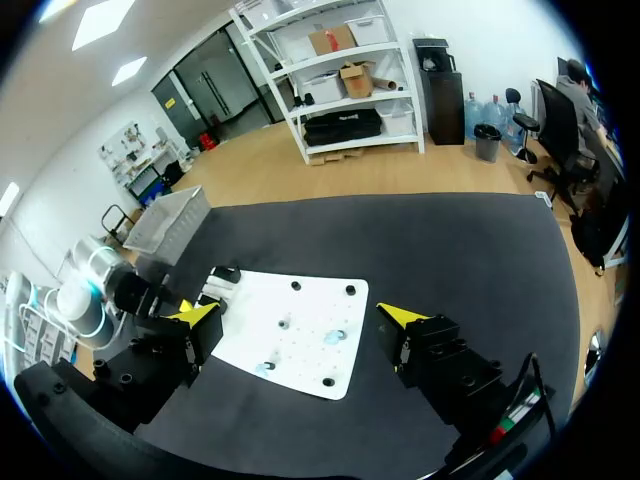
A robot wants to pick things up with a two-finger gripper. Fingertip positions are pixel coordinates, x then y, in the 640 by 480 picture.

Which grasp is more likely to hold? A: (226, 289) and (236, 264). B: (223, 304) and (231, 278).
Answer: A

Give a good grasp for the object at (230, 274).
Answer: [[226, 263], [236, 290]]

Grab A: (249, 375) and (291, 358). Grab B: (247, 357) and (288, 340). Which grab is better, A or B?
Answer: A

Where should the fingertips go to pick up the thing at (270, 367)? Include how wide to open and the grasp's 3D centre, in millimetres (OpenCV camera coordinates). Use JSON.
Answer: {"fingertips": [[263, 347], [276, 385]], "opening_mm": 58, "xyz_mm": [-47, 172, 232]}

